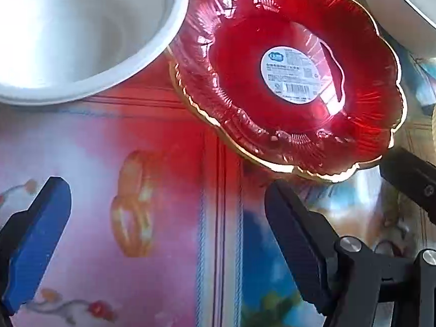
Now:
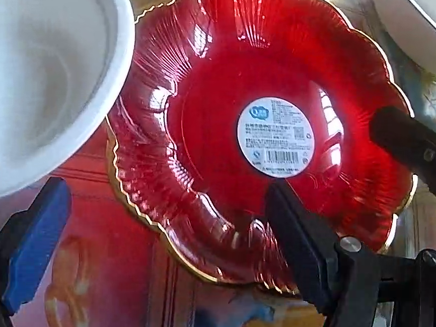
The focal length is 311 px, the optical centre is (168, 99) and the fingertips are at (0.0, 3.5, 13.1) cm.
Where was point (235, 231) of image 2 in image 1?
[268, 135]
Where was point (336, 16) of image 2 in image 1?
out of view
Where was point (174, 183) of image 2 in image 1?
[220, 99]
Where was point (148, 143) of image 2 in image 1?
[199, 68]
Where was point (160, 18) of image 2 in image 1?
out of view
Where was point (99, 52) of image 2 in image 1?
[157, 4]
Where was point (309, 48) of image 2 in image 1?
[313, 13]
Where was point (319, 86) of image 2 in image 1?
[323, 42]
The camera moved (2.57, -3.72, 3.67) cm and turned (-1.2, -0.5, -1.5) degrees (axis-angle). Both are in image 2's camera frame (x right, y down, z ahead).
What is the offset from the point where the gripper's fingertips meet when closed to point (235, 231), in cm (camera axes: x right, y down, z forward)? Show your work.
In image 1: (268, 135)
Lens distortion: too large to triangulate
Estimated depth ≈ 11.9 cm
Right of the camera ≈ 2.8 cm
Down from the camera ≈ 5.5 cm
From the fingertips = (right, down, depth) - fingertips = (2.8, 5.5, 11.9) - (0.0, 3.5, 13.1) = (2.8, 2.0, -1.2) cm
Would closing now pinch that exact spot? maybe
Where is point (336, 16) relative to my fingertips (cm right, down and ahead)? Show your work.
In image 1: out of view, so can't triangulate
Estimated depth ≈ 15.8 cm
Right of the camera ≈ 9.8 cm
Down from the camera ≈ -4.8 cm
From the fingertips = (right, down, depth) - fingertips = (9.8, -4.8, 15.8) - (0.0, 3.5, 13.1) = (9.8, -8.3, 2.7) cm
Would closing now pinch that exact spot? no
